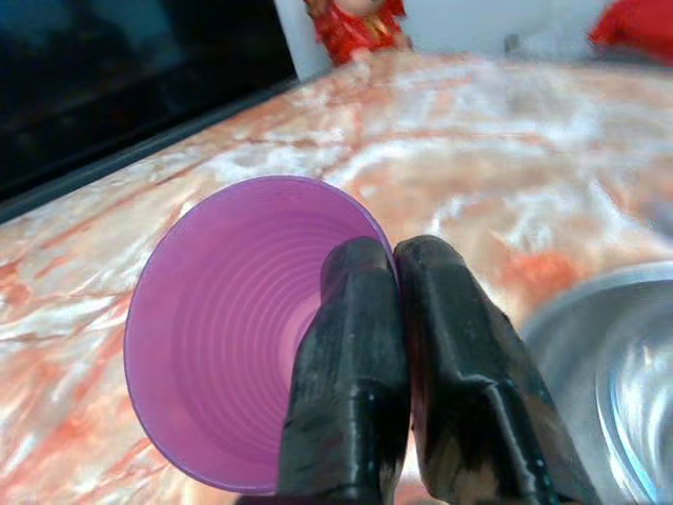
### Can you tell how far the purple plastic cup at pixel (232, 327) is from the camera? A rough figure will do.
approx. 14 centimeters

### Does the spot at pixel (43, 363) sit beyond the 20 centimeters mark from the camera?
yes

### Of the two, the spot at pixel (266, 15) and the spot at pixel (468, 228), which is closest to the camera?
the spot at pixel (468, 228)

### how about the spot at pixel (36, 330), is it farther than 50 centimeters from the camera
no

### Which of the spot at pixel (74, 89) and the spot at pixel (446, 157) is the camera farther from?
the spot at pixel (74, 89)

### In this image, is the spot at pixel (387, 32) over 200 centimeters away from the camera?
no

